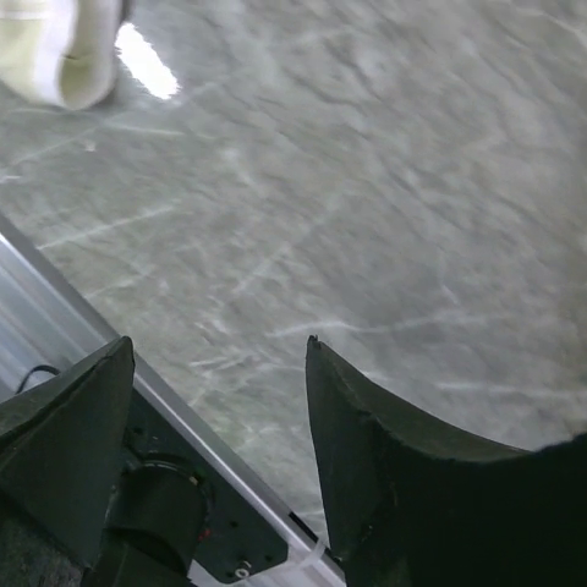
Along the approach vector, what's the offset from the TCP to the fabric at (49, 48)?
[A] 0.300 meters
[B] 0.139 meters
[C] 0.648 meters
B
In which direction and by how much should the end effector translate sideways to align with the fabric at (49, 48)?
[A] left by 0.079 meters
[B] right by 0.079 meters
A
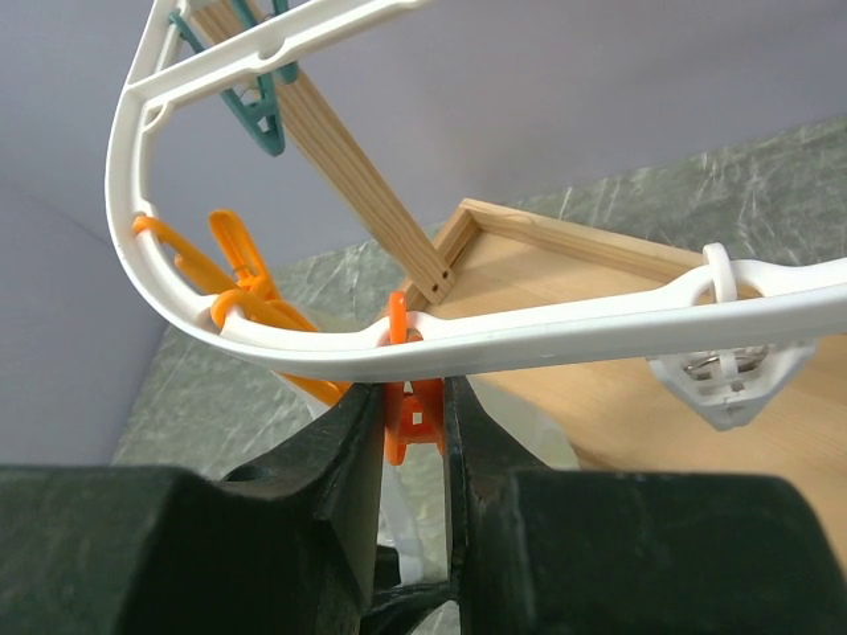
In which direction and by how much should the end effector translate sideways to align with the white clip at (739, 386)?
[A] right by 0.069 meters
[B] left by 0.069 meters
A
